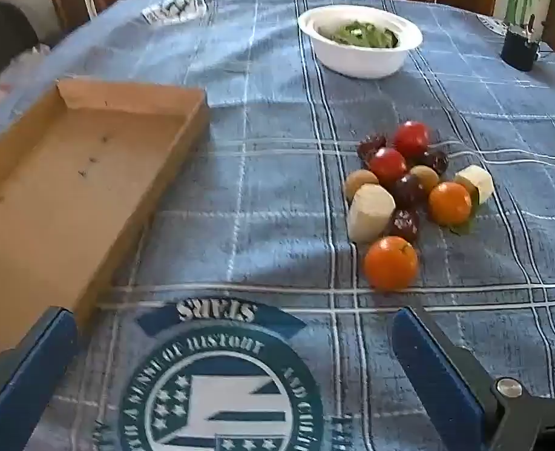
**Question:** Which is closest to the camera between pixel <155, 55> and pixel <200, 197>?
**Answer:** pixel <200, 197>

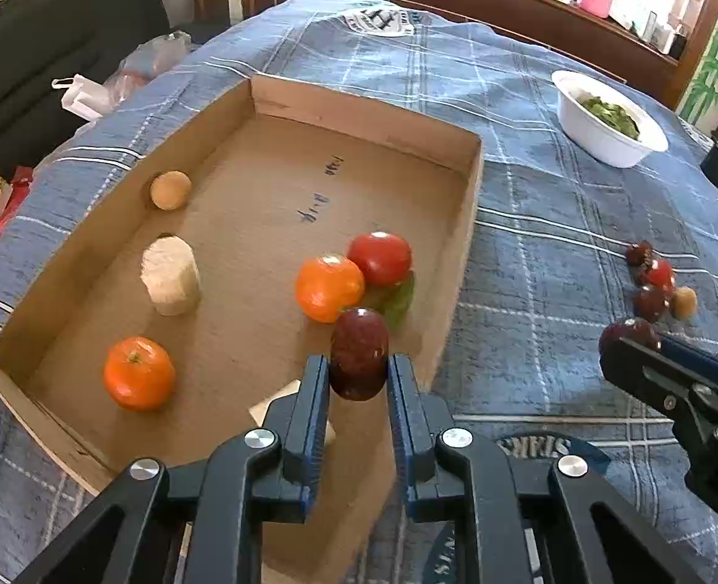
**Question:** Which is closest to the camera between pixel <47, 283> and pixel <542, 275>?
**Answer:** pixel <47, 283>

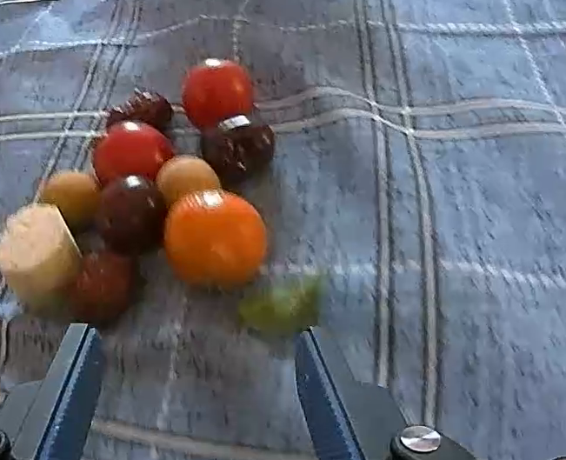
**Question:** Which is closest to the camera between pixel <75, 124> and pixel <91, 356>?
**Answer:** pixel <91, 356>

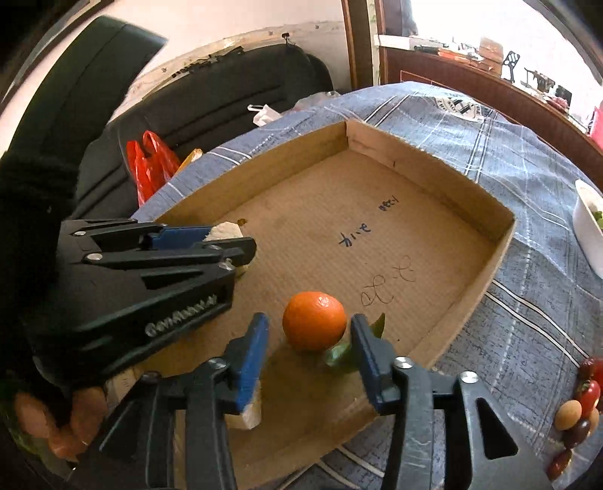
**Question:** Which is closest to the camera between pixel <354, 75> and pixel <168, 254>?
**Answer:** pixel <168, 254>

